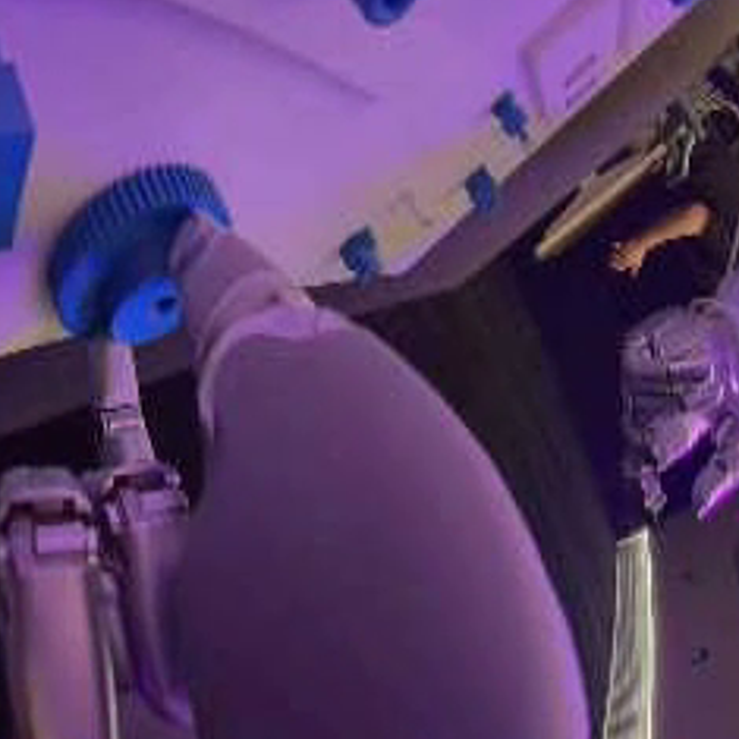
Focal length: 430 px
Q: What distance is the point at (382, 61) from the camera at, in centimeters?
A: 12.8 cm
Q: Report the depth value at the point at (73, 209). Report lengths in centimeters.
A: 8.8 cm
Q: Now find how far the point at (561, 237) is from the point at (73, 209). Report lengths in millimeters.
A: 1883 mm
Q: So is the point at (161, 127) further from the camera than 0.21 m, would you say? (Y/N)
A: N
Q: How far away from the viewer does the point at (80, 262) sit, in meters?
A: 0.096 m
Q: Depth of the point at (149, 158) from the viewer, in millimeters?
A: 96 mm
